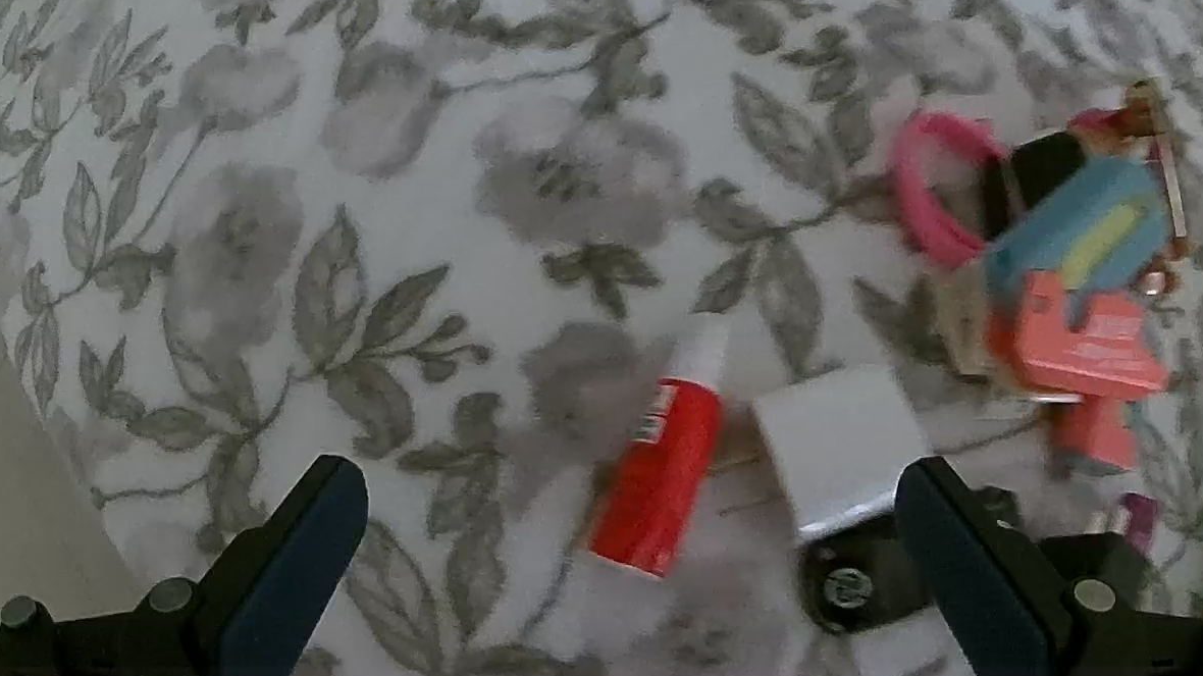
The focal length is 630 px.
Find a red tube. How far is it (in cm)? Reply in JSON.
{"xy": [638, 532], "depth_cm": 14.9}
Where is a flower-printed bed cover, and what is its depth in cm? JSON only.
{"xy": [508, 31], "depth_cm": 22.9}
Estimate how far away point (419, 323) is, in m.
0.19
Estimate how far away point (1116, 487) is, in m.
0.17
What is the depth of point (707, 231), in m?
0.20
